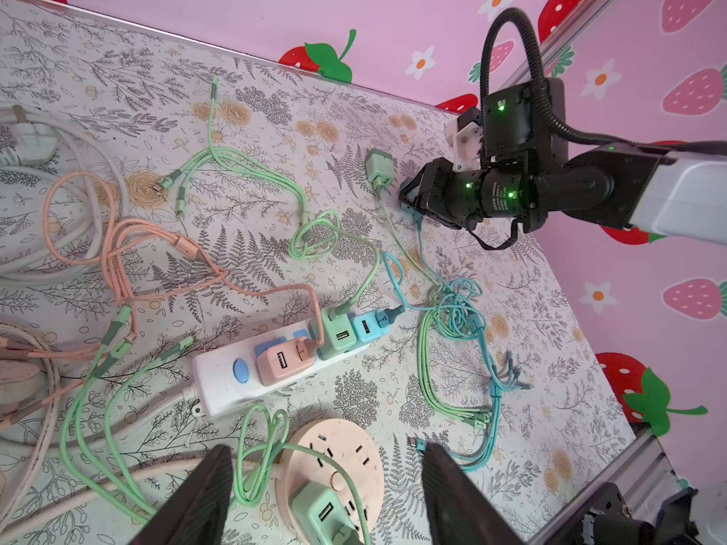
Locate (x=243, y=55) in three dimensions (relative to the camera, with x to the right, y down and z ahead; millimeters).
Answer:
(-191, -317, 471)

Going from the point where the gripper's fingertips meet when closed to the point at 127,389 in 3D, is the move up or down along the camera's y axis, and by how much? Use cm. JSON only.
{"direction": "down", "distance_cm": 3.9}

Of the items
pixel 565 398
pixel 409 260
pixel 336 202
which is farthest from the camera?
pixel 565 398

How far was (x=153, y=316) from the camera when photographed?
0.875ft

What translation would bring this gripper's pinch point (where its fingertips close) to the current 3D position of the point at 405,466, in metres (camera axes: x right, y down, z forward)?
(0.057, 0.150, 0.253)

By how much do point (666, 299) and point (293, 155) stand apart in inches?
27.44

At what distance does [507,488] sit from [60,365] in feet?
1.657

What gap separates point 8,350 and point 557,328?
75.9 centimetres

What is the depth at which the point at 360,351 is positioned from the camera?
371 millimetres

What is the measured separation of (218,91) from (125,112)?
0.417 ft

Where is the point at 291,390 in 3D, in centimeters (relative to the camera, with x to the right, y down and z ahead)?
(-7.7, 11.6, 30.9)

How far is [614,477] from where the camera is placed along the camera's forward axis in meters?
0.529

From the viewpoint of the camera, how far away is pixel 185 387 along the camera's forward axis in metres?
0.259

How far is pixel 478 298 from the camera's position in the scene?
533 millimetres

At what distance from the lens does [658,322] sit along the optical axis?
24.66 inches

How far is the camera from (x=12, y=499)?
175 mm

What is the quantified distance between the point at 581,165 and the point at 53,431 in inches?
19.15

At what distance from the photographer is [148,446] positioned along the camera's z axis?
0.228 m

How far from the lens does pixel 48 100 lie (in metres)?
0.291

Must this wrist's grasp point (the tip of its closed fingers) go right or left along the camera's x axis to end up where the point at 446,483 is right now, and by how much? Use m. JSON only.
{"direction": "right", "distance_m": 0.032}

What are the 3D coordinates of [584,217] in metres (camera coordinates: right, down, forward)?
(0.203, -0.047, 0.314)

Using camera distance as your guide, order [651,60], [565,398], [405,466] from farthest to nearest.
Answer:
1. [651,60]
2. [565,398]
3. [405,466]

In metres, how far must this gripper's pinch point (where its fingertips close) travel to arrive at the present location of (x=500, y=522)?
0.048

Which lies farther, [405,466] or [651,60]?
[651,60]

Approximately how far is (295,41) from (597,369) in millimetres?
786

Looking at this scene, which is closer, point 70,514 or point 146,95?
point 70,514

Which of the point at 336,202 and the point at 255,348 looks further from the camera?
the point at 336,202
